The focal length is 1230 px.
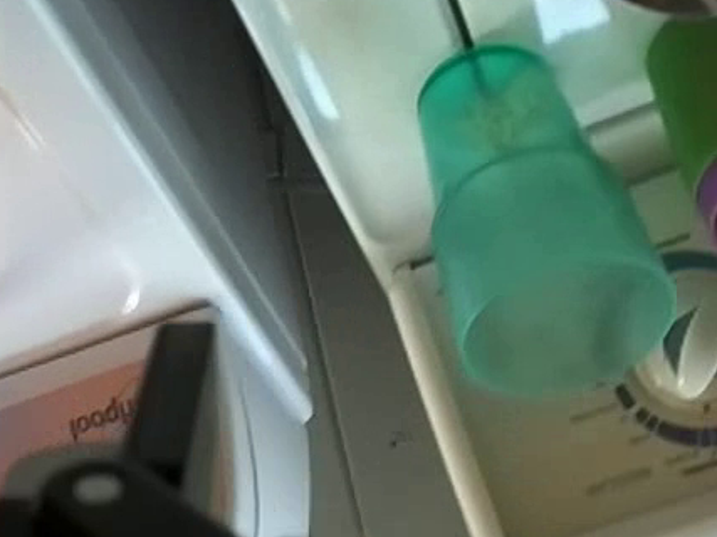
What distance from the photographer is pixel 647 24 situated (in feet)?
1.824

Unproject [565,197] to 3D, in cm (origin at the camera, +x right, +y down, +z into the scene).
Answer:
(7.9, -2.8, 47.9)

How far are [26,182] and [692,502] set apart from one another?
33.4 cm

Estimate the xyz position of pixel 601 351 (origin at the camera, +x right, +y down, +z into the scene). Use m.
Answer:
(0.100, 0.034, 0.514)

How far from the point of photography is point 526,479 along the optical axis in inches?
22.85

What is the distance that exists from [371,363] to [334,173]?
0.232 meters

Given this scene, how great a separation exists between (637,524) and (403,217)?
18.4cm

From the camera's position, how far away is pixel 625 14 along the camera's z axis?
1.800 feet

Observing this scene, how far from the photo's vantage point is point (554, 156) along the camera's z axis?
19.56 inches

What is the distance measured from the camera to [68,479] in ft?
0.376

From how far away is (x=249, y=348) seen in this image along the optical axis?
68.0 cm

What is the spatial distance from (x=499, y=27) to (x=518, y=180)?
0.091 metres

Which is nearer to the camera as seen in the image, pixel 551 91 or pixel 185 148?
pixel 551 91

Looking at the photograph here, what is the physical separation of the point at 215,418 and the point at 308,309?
2.183ft

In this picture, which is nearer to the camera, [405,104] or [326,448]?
[405,104]

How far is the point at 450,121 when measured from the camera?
52.3 cm

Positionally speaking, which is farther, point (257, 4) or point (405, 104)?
point (405, 104)

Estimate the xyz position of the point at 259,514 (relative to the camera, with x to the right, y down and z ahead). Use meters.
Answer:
(-0.053, 0.129, 0.650)

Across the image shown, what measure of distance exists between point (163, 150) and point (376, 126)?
110 mm

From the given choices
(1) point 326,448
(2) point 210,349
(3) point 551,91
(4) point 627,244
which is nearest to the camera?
(2) point 210,349

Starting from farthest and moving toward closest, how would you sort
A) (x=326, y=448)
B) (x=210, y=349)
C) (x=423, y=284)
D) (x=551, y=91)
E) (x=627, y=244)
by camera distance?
1. (x=326, y=448)
2. (x=423, y=284)
3. (x=551, y=91)
4. (x=627, y=244)
5. (x=210, y=349)

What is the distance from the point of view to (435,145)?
0.526 metres

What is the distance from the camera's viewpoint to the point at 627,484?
22.42 inches
